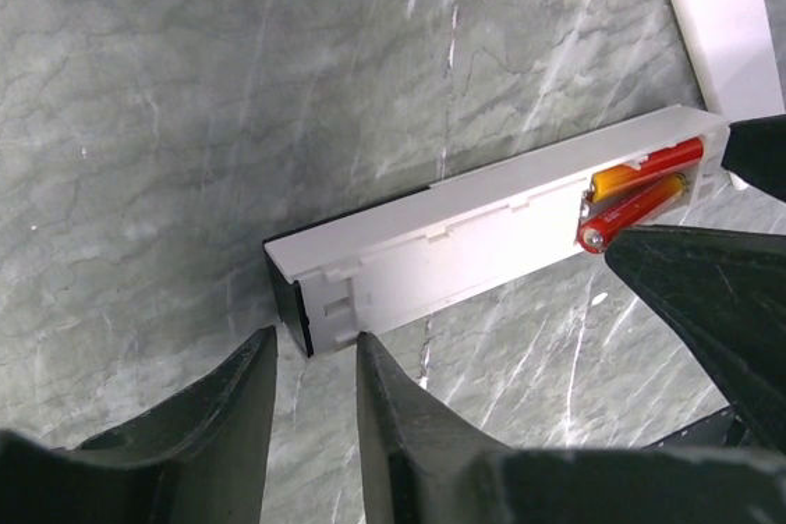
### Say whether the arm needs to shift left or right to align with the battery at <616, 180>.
right

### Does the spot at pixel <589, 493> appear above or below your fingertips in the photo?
below

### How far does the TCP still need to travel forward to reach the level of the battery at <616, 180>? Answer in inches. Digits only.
1.7

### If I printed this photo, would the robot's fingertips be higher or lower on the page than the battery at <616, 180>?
lower

